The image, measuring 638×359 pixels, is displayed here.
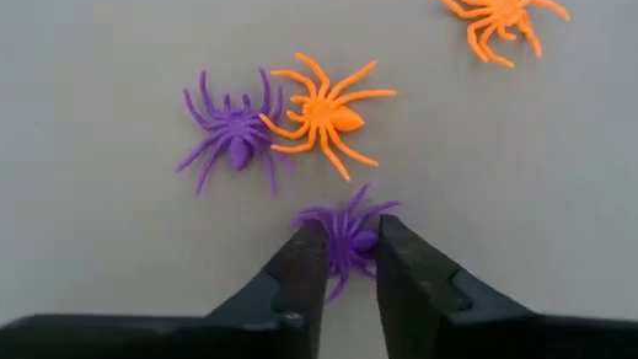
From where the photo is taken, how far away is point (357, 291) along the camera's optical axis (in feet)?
0.358

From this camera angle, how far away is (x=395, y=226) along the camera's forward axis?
10.0 centimetres

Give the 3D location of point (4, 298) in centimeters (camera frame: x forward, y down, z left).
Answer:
(9.8, 3.1, 8.2)

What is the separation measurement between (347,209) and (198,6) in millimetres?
65

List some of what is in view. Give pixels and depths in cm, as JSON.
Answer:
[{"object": "purple spider", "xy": [346, 237], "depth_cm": 10.7}]

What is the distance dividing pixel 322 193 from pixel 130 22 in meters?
0.066

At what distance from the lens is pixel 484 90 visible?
109 millimetres

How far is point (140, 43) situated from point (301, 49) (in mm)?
41

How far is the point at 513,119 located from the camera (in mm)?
110

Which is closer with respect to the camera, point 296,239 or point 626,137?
point 296,239

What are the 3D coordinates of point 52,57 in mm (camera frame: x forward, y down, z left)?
(95, -31, 68)

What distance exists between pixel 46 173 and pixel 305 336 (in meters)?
0.082

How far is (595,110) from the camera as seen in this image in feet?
0.370

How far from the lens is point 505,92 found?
11.0 centimetres

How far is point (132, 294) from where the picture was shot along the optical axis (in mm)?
102

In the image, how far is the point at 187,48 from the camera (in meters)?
0.099
